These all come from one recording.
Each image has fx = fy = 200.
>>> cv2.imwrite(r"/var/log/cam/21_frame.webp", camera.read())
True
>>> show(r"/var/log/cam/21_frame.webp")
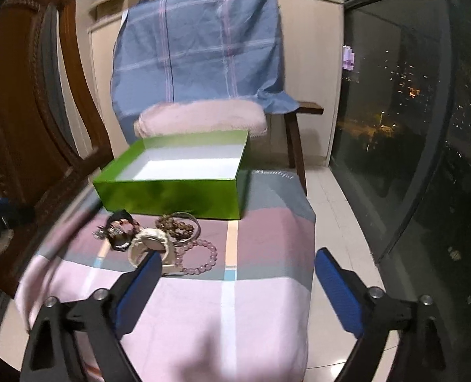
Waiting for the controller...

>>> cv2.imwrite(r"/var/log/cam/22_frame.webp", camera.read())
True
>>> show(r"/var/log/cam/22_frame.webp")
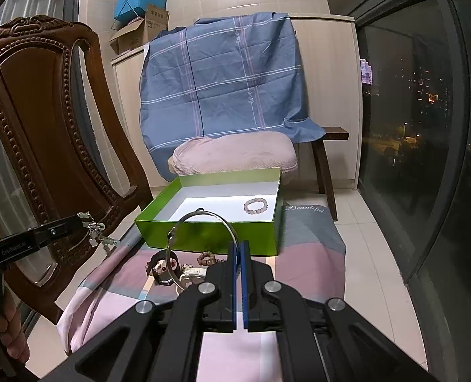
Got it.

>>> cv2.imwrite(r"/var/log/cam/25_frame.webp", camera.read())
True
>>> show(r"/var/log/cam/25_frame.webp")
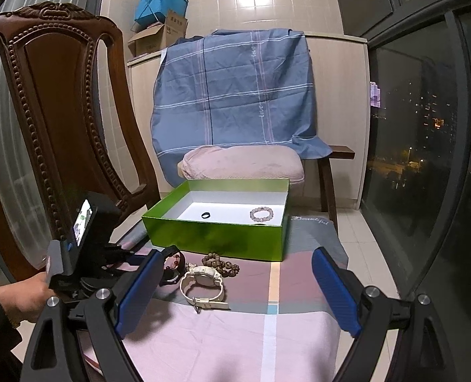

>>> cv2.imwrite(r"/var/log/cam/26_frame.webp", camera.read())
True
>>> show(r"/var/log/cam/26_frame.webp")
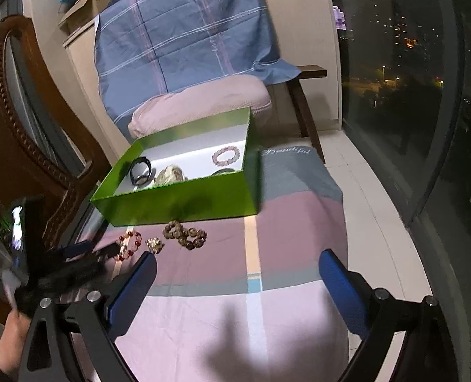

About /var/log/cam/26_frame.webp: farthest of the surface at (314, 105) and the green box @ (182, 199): The surface at (314, 105).
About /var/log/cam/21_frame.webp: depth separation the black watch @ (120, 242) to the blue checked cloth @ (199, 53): 603 mm.
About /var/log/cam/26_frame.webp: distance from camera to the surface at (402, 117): 550 mm.
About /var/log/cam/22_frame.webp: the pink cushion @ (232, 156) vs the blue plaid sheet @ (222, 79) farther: The blue plaid sheet.
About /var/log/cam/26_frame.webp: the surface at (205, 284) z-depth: 210 mm.
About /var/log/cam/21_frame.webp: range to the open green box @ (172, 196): 298 mm.
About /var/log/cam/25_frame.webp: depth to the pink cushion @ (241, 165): 584 mm.
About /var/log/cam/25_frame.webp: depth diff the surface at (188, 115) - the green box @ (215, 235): 767 mm.
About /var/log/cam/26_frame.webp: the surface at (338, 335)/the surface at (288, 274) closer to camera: The surface at (338, 335).
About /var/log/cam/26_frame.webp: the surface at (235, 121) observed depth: 383 mm.
